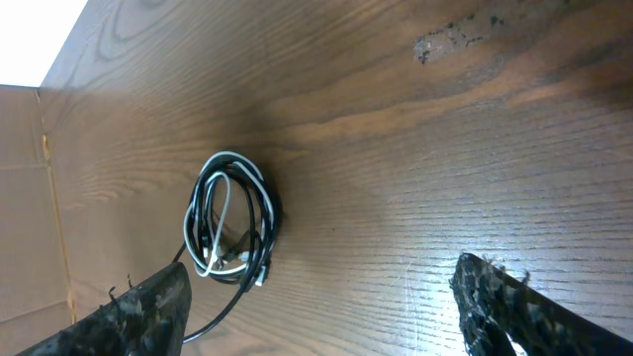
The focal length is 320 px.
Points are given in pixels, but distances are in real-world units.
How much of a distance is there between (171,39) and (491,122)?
36.6 centimetres

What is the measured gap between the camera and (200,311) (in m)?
0.412

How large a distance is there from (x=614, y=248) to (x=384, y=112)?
0.136 metres

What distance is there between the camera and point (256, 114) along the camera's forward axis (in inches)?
11.70

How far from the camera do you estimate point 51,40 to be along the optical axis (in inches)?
25.98

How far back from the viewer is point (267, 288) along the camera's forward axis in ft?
1.035

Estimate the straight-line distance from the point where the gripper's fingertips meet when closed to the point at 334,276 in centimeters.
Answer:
16.9

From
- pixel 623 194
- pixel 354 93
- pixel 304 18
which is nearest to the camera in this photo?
pixel 623 194

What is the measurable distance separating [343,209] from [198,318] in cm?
29.2

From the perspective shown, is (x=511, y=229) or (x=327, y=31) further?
(x=327, y=31)

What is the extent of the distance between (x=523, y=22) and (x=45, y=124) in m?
1.114

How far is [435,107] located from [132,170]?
479mm

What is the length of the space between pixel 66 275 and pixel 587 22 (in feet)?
3.844

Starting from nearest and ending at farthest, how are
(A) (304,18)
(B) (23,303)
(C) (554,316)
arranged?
1. (C) (554,316)
2. (A) (304,18)
3. (B) (23,303)

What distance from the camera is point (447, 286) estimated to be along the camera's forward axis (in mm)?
198

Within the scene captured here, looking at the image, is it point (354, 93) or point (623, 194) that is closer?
point (623, 194)

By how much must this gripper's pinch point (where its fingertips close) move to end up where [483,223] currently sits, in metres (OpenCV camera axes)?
(0.096, -0.008, 0.086)

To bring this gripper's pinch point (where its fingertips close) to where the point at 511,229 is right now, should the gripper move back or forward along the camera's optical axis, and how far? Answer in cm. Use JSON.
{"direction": "forward", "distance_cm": 7.7}

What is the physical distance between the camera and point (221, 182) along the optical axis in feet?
1.138

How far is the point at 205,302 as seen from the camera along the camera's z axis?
399 mm

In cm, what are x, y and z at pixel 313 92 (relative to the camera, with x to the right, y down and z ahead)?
(0.0, -6.6, 25.1)

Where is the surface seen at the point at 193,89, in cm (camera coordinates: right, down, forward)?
(-13.6, -9.9, 36.3)

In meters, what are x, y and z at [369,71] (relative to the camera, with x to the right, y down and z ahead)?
(0.038, -0.071, 0.217)

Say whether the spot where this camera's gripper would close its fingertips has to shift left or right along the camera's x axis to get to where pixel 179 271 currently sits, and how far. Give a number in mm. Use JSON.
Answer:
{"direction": "left", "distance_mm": 40}

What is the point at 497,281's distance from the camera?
75 mm

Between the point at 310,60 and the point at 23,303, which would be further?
the point at 23,303

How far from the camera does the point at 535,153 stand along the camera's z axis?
0.162 meters
